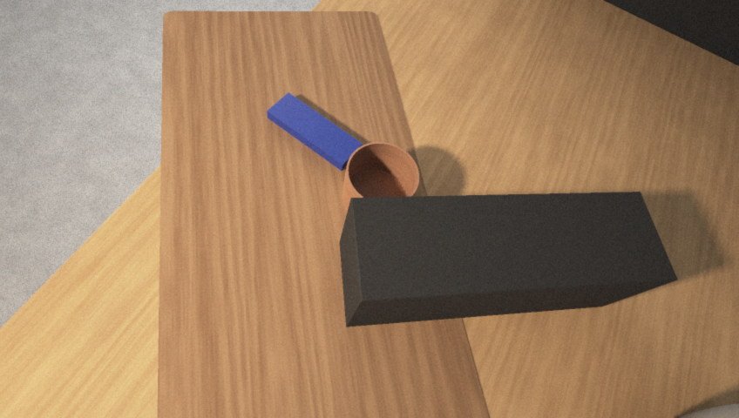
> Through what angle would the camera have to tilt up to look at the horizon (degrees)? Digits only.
62
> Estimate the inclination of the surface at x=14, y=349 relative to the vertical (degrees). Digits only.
90
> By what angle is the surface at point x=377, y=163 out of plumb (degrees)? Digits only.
2
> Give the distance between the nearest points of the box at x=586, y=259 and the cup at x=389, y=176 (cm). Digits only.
1.2
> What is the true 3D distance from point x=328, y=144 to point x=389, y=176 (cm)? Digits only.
6.6
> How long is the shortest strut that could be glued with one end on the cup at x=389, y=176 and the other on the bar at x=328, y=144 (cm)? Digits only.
1.1
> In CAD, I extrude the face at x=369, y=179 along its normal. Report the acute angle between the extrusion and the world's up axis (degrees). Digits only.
0
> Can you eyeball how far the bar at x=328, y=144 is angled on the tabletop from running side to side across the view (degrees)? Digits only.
36
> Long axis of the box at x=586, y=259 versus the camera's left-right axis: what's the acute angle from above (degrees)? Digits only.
6
